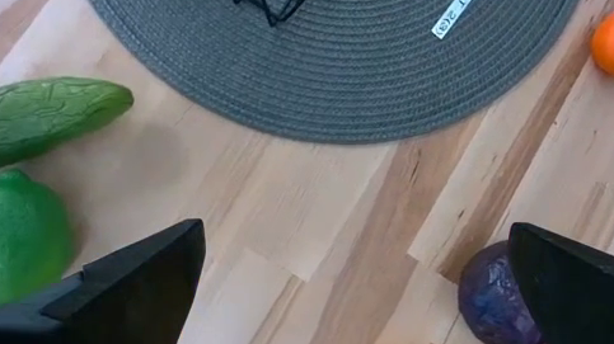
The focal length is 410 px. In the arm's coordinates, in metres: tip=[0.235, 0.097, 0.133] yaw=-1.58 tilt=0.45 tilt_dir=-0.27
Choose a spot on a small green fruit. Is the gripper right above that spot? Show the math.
Small green fruit: pixel (10, 238)
Spot straight below the gripper: (316, 220)
Offset right in the picture: about -0.151 m
Offset up in the picture: about -0.007 m
Picture right, in the arm's axes = (cos(yaw), sin(yaw)) = (cos(-1.58), sin(-1.58)) = (-0.009, -1.000)
Picture up, in the arm's axes = (-sin(yaw), cos(yaw)) = (1.000, -0.009)
Move = offset right * picture right + offset up * picture up = -0.151 * (-0.009, -1.000) + (-0.007) * (1.000, -0.009) = (-0.006, 0.151) m
Goal = tip + move = (0.235, 0.097) + (-0.006, 0.151) = (0.229, 0.248) m
Distance to move = sqrt((-0.006)^2 + 0.151^2) = 0.151 m
Lined up (within 0.02 m)? 0.151 >= 0.02, so no
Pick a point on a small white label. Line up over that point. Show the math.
Small white label: pixel (445, 26)
Spot straight below the gripper: (316, 220)
Offset right in the picture: about 0.085 m
Offset up in the picture: about 0.128 m
Picture right, in the arm's axes = (cos(yaw), sin(yaw)) = (cos(-1.58), sin(-1.58)) = (-0.009, -1.000)
Picture up, in the arm's axes = (-sin(yaw), cos(yaw)) = (1.000, -0.009)
Move = offset right * picture right + offset up * picture up = 0.085 * (-0.009, -1.000) + 0.128 * (1.000, -0.009) = (0.127, -0.086) m
Goal = tip + move = (0.235, 0.097) + (0.127, -0.086) = (0.362, 0.011) m
Distance to move = sqrt(0.127^2 + (-0.086)^2) = 0.153 m
Lined up already (within 0.02 m)? 0.153 >= 0.02, so no
